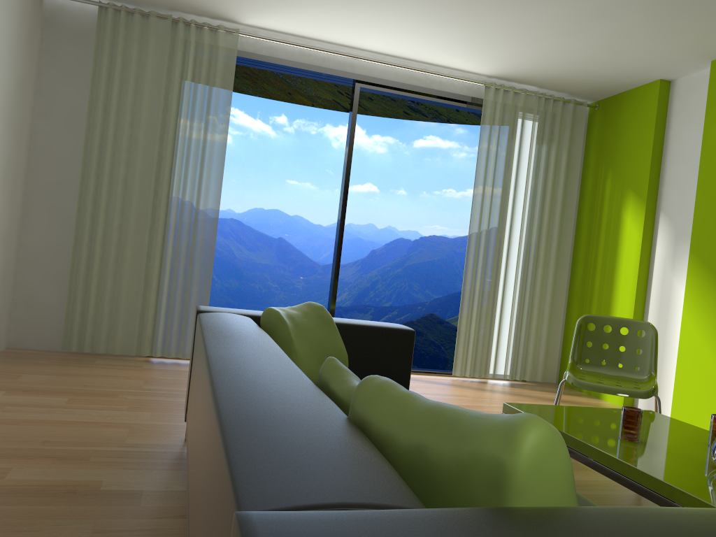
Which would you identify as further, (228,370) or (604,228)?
(604,228)

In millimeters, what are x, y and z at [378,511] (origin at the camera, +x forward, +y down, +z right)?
(678, 266, 23)

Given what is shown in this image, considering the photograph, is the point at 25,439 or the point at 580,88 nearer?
the point at 25,439

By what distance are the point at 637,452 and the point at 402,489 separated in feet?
5.66

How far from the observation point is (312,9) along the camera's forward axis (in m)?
4.34

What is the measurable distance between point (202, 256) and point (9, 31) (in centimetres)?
192

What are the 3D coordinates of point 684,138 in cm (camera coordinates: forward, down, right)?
(476, -100, 251)

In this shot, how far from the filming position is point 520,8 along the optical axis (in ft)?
13.0

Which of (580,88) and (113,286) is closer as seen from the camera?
(113,286)

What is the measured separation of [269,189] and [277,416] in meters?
10.4

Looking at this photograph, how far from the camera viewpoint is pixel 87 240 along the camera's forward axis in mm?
4546

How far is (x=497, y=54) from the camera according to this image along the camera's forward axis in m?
4.82

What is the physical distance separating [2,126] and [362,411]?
3.76 m

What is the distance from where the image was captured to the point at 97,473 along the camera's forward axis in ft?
7.66

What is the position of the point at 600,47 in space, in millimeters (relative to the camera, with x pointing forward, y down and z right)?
(4447, -1582, 1742)

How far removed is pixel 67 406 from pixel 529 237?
156 inches

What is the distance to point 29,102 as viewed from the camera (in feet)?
14.5

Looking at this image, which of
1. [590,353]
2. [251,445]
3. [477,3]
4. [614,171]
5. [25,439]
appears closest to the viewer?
[251,445]

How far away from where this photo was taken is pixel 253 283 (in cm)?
1118

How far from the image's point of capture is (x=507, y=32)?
436cm

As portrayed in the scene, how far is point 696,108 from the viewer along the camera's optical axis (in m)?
4.68

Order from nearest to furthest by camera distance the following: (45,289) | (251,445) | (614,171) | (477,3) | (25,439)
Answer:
(251,445), (25,439), (477,3), (45,289), (614,171)

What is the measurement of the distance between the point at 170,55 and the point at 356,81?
59.1 inches
